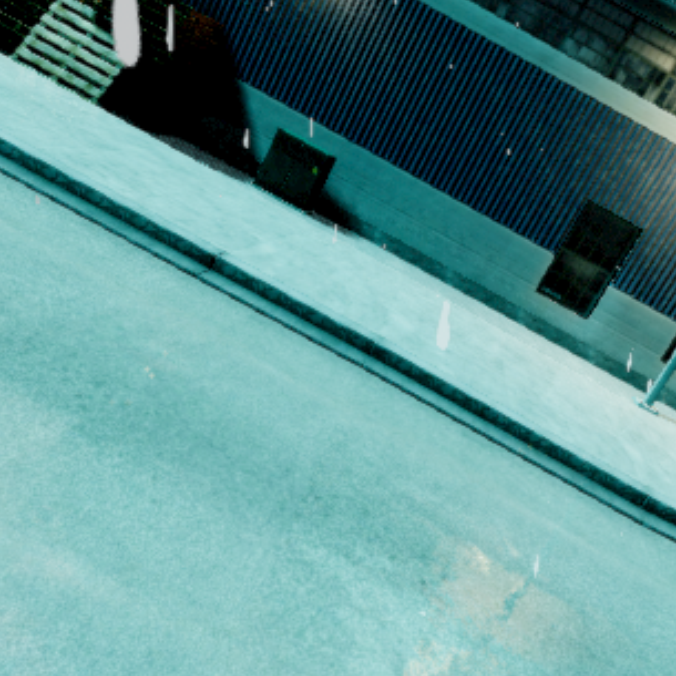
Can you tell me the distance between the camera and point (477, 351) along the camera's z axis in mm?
11403

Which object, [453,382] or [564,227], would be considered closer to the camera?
[453,382]

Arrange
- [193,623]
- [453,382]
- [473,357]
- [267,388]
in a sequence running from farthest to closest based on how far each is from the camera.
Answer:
[473,357] > [453,382] > [267,388] > [193,623]

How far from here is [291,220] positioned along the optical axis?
45.1 feet

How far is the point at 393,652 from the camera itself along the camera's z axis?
4400 mm

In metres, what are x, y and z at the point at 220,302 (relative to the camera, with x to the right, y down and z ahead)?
(-1.34, -0.43, 8.65)

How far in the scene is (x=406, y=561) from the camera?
17.7 ft

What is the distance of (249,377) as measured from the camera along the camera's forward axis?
23.3 feet

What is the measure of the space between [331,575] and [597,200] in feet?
44.7

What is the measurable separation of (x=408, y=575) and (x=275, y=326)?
13.8 feet

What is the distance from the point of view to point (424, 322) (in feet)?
37.4

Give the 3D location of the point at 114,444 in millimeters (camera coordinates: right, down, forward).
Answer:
(-1499, 728, 5117)

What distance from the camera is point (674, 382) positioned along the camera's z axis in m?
16.5

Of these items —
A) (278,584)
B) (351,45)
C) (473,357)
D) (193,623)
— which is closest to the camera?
(193,623)

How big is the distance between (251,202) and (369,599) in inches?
388

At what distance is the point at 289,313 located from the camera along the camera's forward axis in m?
9.23

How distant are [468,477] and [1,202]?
592 cm

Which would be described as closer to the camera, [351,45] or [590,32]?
[590,32]

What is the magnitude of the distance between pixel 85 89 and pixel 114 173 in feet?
18.3

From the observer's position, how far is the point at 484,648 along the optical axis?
4840mm

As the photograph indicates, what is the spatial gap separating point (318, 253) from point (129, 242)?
3.85 m

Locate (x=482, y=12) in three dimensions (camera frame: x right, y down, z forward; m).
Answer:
(3.31, -7.37, 15.70)

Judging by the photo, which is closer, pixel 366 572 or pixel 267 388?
pixel 366 572
